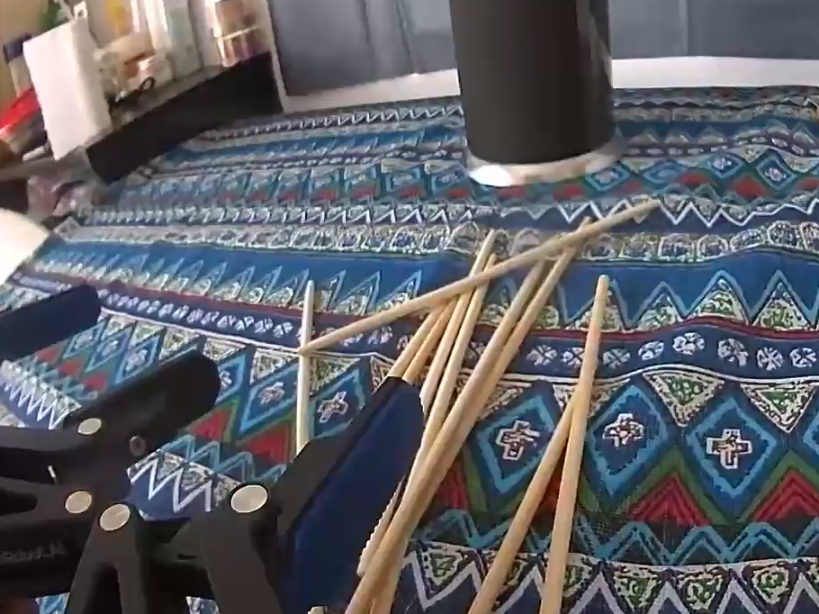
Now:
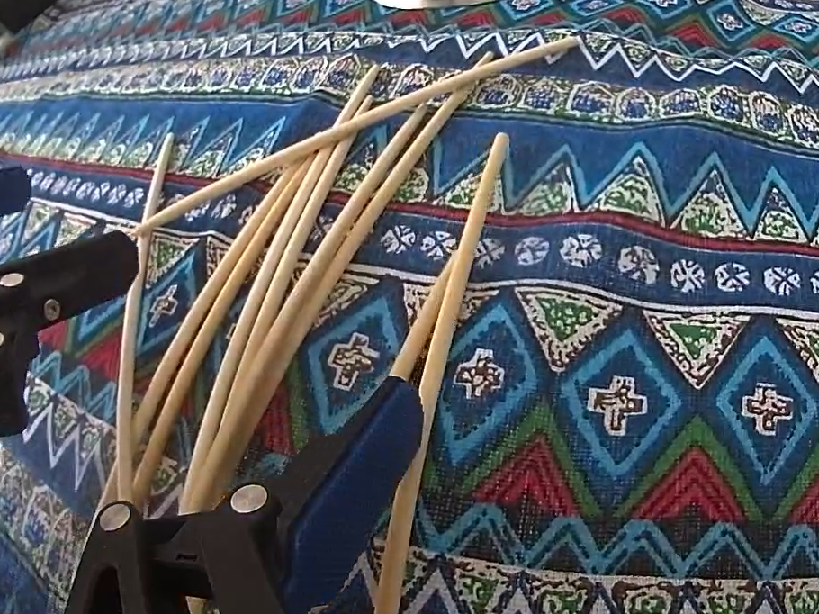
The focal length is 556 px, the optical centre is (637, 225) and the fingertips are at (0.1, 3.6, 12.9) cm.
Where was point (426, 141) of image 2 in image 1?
[551, 286]
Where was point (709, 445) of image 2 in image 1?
[801, 468]
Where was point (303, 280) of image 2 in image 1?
[467, 387]
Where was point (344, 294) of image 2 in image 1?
[503, 395]
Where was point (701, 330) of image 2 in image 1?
[785, 394]
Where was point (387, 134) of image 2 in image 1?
[516, 282]
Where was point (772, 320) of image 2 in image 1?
out of view
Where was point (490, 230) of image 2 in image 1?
[616, 344]
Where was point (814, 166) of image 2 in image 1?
out of view
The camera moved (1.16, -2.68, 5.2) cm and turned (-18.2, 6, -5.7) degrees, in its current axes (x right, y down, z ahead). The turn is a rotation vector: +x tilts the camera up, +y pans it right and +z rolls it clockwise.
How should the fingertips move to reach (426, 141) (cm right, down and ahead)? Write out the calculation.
Match in image 1: (551, 286)
Lens distortion: too large to triangulate
Depth ≈ 18.4 cm
Right of the camera ≈ -7.4 cm
Down from the camera ≈ -2.9 cm
Offset = (right, down, depth) − fingertips = (-7.4, -2.9, 18.4) − (0.1, 3.6, 12.9) = (-7.5, -6.5, 5.5) cm
Is that point where the fingertips would close? no
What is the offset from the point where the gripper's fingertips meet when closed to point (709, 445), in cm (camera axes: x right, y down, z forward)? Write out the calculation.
Match in image 1: (801, 468)
Lens distortion: too large to triangulate
Depth ≈ 12.6 cm
Right of the camera ≈ 1.7 cm
Down from the camera ≈ 5.3 cm
Offset = (right, down, depth) − fingertips = (1.7, 5.3, 12.6) − (0.1, 3.6, 12.9) = (1.6, 1.7, -0.3) cm
Is that point where the fingertips would close? maybe
